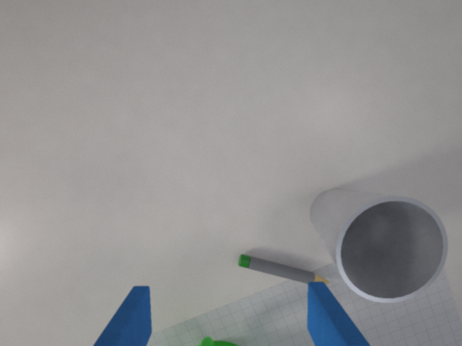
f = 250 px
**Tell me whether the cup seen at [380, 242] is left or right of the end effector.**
right

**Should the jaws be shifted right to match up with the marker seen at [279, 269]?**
Yes

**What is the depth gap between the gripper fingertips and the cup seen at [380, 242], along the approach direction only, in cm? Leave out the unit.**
7.6

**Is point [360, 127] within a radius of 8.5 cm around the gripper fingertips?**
No

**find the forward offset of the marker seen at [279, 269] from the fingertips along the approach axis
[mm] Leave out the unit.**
105

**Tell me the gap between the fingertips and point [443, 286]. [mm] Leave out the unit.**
252

